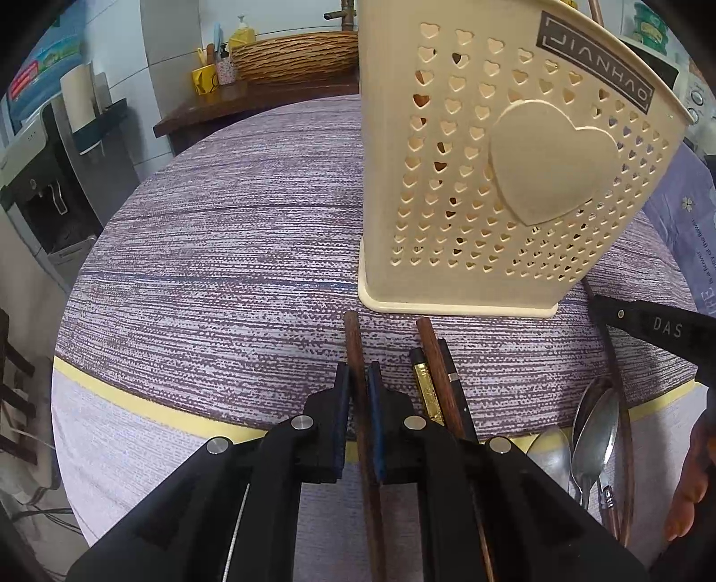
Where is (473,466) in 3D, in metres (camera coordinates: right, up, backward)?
(0.032, -0.047, -0.062)

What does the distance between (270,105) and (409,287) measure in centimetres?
62.5

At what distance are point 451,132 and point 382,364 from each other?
0.10 meters

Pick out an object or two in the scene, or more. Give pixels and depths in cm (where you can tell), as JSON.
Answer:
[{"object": "brown wooden chopstick", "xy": [354, 340], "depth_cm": 13.3}, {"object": "woven basket", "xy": [296, 56]}, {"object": "cream utensil holder", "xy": [501, 179], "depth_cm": 7.6}, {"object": "water dispenser", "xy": [40, 179]}]

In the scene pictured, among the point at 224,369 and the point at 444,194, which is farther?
the point at 224,369

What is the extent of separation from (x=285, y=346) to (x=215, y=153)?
0.28 metres

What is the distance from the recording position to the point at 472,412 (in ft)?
0.39

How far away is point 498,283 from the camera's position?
12.7 centimetres

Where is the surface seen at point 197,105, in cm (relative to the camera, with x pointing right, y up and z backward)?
(-43.3, 52.3, -50.0)

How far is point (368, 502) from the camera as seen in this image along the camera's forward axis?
0.303 ft

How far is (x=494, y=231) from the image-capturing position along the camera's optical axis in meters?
0.10

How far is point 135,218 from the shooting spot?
0.20 metres

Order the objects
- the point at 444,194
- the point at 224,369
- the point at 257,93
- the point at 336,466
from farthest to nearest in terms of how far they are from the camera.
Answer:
the point at 257,93, the point at 224,369, the point at 444,194, the point at 336,466

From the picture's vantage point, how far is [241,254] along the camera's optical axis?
0.17m

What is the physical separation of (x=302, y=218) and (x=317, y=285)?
0.06 m

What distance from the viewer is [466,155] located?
0.235 feet

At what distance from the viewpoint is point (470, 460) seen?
0.06 metres
